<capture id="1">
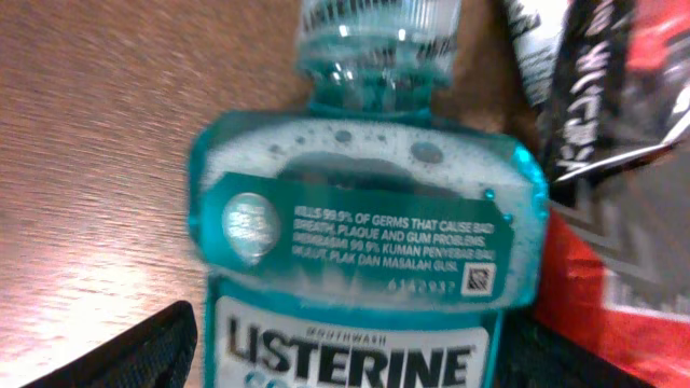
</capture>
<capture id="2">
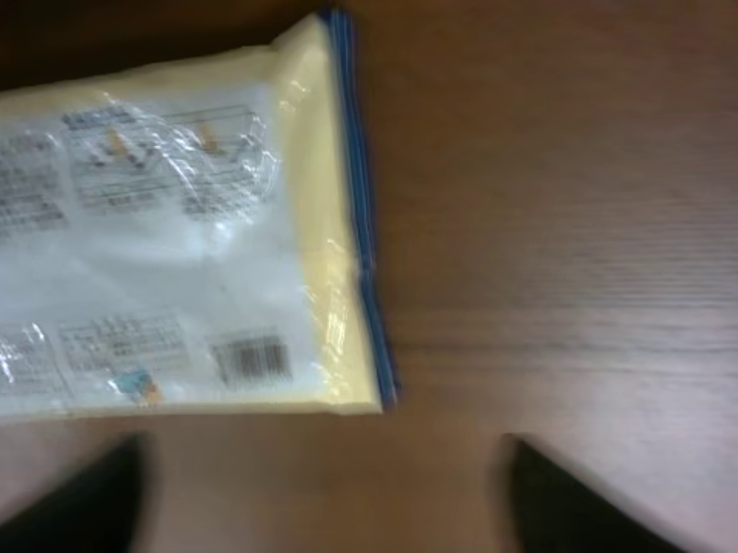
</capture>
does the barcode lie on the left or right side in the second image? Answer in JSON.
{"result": "left"}
